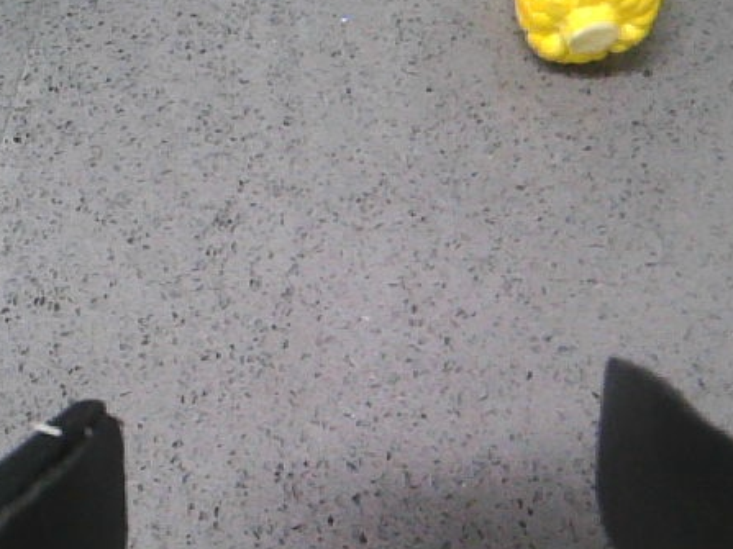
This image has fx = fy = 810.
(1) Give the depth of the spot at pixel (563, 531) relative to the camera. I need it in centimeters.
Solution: 23.3 cm.
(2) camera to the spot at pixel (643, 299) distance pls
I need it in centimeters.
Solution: 26.5 cm.
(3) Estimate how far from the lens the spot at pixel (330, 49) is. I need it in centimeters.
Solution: 30.8 cm.
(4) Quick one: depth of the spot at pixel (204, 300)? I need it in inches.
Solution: 10.3 in.
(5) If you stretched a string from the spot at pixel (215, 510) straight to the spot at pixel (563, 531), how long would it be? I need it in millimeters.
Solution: 98 mm.
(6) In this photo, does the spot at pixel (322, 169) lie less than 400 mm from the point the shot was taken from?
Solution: Yes.
